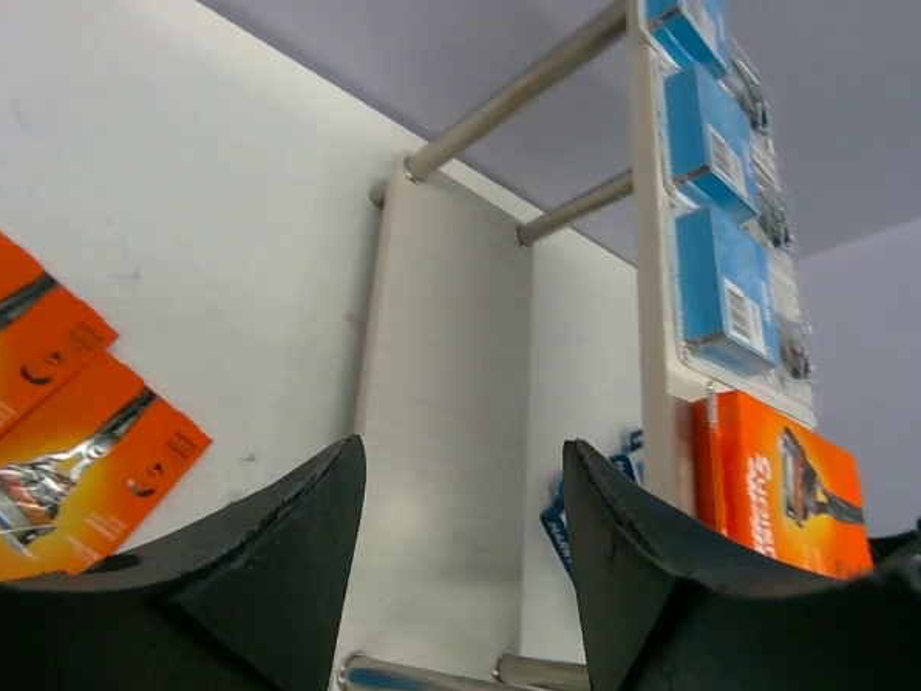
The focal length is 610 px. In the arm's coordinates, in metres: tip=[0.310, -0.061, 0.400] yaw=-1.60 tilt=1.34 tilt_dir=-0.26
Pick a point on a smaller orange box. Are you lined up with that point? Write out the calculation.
Smaller orange box: at (779, 490)
Spot straight below the gripper: (104, 538)
Offset right in the image ≈ 0.227 m
Offset up in the image ≈ 0.020 m
Image right, in the arm's axes = (cos(yaw), sin(yaw)) = (cos(-1.60), sin(-1.60)) = (-0.029, -1.000)
Image up, in the arm's axes = (-sin(yaw), cos(yaw)) = (1.000, -0.029)
Move = offset right × image right + offset up × image up = 0.227 × (-0.029, -1.000) + 0.020 × (1.000, -0.029) = (0.013, -0.228) m
New position = tip + move = (0.310, -0.061) + (0.013, -0.228) = (0.323, -0.289) m
Length of the move = √(0.013² + (-0.228)²) = 0.228 m
Lined up (within 0.02 m)? 0.228 ≥ 0.02, so no
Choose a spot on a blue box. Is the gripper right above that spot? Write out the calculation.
Blue box: at (725, 285)
Spot straight below the gripper: (104, 538)
Offset right in the image ≈ 0.192 m
Offset up in the image ≈ 0.126 m
Image right, in the arm's axes = (cos(yaw), sin(yaw)) = (cos(-1.60), sin(-1.60)) = (-0.029, -1.000)
Image up, in the arm's axes = (-sin(yaw), cos(yaw)) = (1.000, -0.029)
Move = offset right × image right + offset up × image up = 0.192 × (-0.029, -1.000) + 0.126 × (1.000, -0.029) = (0.120, -0.196) m
New position = tip + move = (0.310, -0.061) + (0.120, -0.196) = (0.430, -0.257) m
Length of the move = √(0.120² + (-0.196)²) = 0.230 m
Lined up (within 0.02 m)? 0.230 ≥ 0.02, so no
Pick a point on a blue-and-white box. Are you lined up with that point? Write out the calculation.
Blue-and-white box: at (686, 30)
Spot straight below the gripper: (104, 538)
Offset right in the image ≈ 0.188 m
Offset up in the image ≈ 0.310 m
Image right, in the arm's axes = (cos(yaw), sin(yaw)) = (cos(-1.60), sin(-1.60)) = (-0.029, -1.000)
Image up, in the arm's axes = (-sin(yaw), cos(yaw)) = (1.000, -0.029)
Move = offset right × image right + offset up × image up = 0.188 × (-0.029, -1.000) + 0.310 × (1.000, -0.029) = (0.305, -0.197) m
New position = tip + move = (0.310, -0.061) + (0.305, -0.197) = (0.615, -0.258) m
Length of the move = √(0.305² + (-0.197)²) = 0.363 m
Lined up (within 0.02 m)? 0.363 ≥ 0.02, so no
